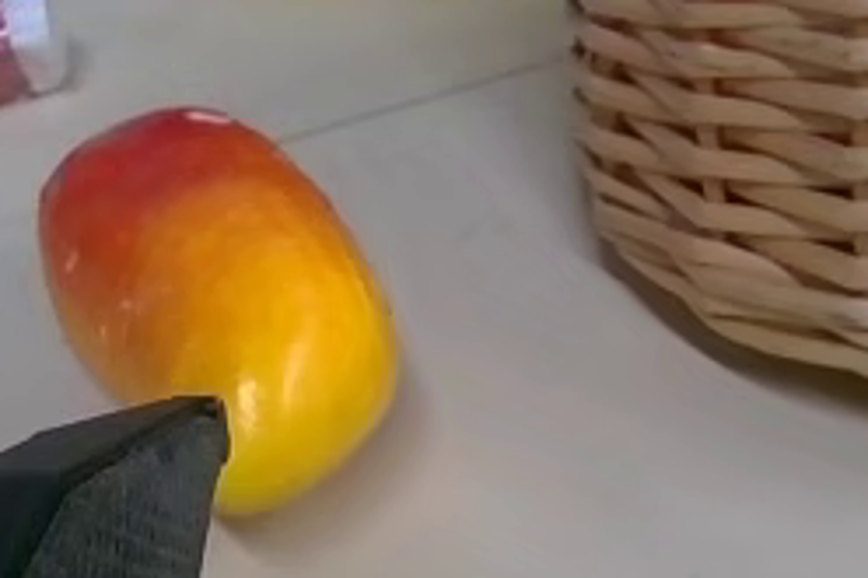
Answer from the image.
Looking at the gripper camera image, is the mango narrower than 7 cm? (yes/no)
yes
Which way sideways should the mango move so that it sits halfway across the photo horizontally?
right
